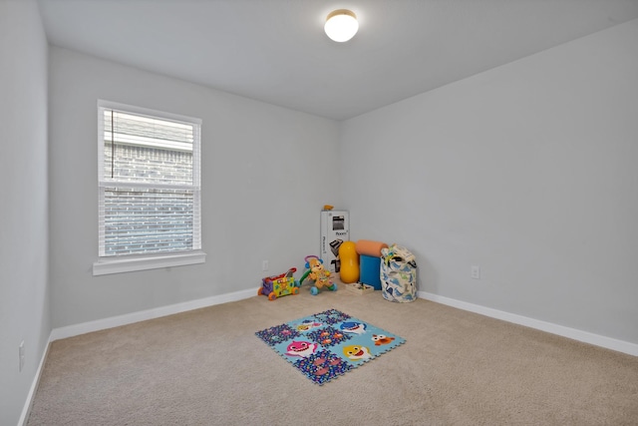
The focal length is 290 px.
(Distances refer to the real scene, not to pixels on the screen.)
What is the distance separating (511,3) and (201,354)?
11.0ft

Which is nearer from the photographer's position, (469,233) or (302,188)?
(469,233)

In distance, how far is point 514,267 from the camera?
2.82 m

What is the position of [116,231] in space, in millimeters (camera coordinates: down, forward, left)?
(182, 2807, 1953)

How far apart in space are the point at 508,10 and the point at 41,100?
3.44m

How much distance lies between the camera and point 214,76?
10.0 feet

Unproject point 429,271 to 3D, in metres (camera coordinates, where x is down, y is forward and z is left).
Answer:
(0.71, 3.53, -1.33)

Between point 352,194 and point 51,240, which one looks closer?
point 51,240

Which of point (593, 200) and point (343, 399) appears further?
point (593, 200)

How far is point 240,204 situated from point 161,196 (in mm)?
871

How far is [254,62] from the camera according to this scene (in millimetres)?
2764

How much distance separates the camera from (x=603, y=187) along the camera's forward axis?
91.9 inches

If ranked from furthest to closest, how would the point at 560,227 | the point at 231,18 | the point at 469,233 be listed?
the point at 469,233 > the point at 560,227 > the point at 231,18

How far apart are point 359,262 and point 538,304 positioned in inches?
83.4

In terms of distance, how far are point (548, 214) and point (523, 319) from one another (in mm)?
1007

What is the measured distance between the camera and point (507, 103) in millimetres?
2842

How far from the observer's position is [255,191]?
373 centimetres

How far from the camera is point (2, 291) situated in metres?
1.23

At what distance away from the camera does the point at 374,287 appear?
12.8 feet

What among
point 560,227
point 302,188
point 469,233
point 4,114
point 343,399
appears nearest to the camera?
point 4,114

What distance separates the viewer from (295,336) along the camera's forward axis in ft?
8.36

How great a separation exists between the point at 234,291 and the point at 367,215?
2111mm

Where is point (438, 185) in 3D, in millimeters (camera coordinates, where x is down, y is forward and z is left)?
(-329, 3436, -1403)
